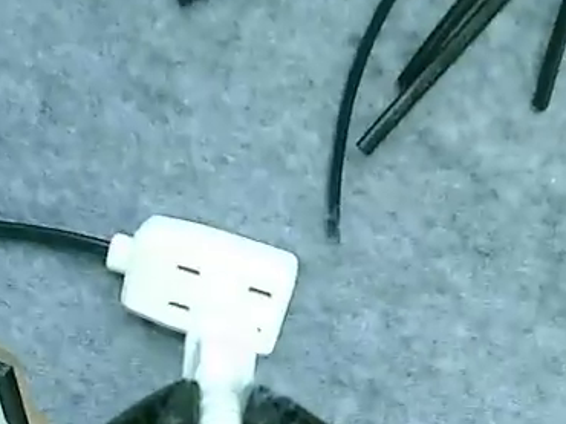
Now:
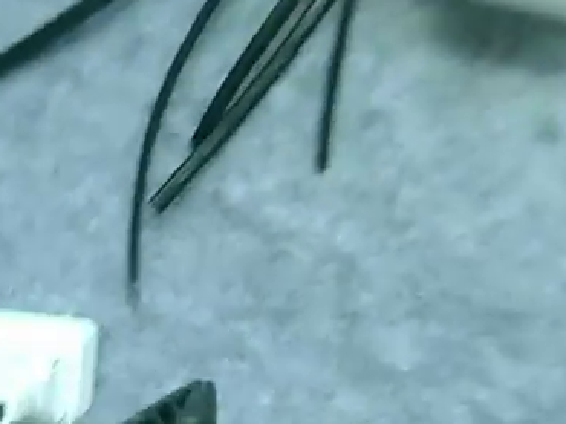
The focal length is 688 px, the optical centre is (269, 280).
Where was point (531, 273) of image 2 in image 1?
out of view
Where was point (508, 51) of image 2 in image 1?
out of view
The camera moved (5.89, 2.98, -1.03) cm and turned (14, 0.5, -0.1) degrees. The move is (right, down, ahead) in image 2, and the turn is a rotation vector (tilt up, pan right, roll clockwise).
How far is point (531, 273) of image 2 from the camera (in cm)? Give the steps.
In image 1: out of view, so can't triangulate
Depth by eye ≈ 21.4 cm
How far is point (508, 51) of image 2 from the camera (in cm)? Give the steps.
In image 1: out of view, so can't triangulate
Depth by eye ≈ 20.4 cm
